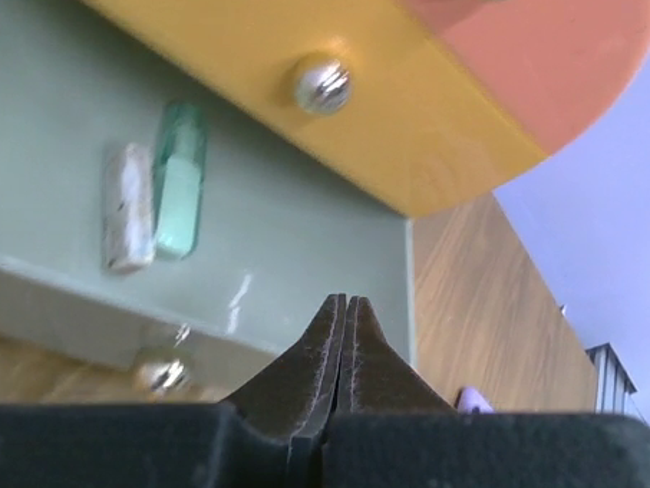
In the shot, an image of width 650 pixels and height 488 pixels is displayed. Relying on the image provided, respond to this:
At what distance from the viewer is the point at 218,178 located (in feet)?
1.01

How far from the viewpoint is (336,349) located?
0.344ft

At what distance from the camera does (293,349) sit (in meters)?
0.11

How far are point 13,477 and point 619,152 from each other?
66.9 cm

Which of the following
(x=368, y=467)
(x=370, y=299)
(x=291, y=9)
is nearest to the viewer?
(x=368, y=467)

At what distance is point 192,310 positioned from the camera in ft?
0.91

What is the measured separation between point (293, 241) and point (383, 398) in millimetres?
243

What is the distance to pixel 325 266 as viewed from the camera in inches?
12.22

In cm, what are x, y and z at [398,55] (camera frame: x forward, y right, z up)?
(20.5, 2.7, 7.0)

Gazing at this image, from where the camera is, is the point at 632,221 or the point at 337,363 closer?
the point at 337,363

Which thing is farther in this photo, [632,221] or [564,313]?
[564,313]

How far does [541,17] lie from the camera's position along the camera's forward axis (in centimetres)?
18.7

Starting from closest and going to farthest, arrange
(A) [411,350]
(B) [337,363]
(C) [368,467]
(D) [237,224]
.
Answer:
(C) [368,467]
(B) [337,363]
(A) [411,350]
(D) [237,224]

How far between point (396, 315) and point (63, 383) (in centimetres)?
15.1

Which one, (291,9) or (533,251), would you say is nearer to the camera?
(291,9)

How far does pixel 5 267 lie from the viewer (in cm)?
16.0

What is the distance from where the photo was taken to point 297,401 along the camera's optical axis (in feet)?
0.27

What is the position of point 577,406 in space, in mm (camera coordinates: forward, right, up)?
(621, 289, -187)

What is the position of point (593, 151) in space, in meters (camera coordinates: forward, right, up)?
(0.608, 0.302, 0.104)

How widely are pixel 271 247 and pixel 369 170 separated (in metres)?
0.09

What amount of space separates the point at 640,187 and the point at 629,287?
14.2 cm

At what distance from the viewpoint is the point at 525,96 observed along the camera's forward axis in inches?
8.63

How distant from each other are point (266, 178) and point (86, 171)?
10.0cm
